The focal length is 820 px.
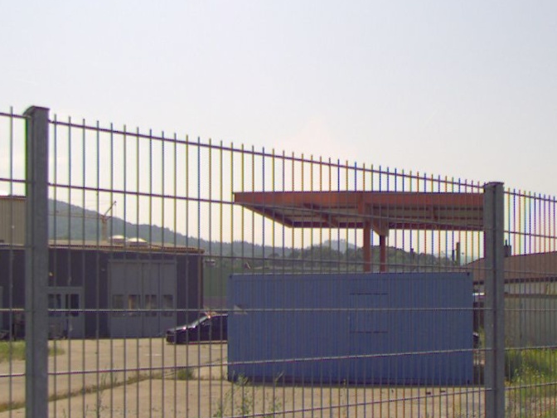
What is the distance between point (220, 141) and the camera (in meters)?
3.18

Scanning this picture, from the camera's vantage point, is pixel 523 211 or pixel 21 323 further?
pixel 21 323

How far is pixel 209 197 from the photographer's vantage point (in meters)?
3.07

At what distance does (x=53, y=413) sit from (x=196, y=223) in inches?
461

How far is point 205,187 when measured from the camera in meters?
3.11

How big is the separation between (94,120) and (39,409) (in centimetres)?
1258

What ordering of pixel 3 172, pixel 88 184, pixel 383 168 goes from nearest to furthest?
1. pixel 3 172
2. pixel 88 184
3. pixel 383 168

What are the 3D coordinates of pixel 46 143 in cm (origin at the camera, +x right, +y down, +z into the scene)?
(-75, -20, 268)

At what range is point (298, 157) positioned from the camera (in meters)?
3.55

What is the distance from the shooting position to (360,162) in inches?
141

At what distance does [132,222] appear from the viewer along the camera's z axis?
113 inches

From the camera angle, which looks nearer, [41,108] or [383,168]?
[41,108]

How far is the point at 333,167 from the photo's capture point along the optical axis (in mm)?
3620

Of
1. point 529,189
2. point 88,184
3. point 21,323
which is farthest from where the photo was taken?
point 21,323

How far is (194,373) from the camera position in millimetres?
21017

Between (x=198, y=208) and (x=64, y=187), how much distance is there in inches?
20.5

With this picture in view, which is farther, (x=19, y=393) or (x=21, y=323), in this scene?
(x=21, y=323)

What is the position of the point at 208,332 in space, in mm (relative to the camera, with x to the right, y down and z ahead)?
(-3413, 5817, 39811)

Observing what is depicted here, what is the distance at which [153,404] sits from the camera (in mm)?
14771

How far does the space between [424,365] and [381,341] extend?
16.3m

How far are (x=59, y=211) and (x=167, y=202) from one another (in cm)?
48

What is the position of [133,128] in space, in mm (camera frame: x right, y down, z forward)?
(-504, -264, 2903)

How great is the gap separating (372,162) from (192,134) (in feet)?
3.02
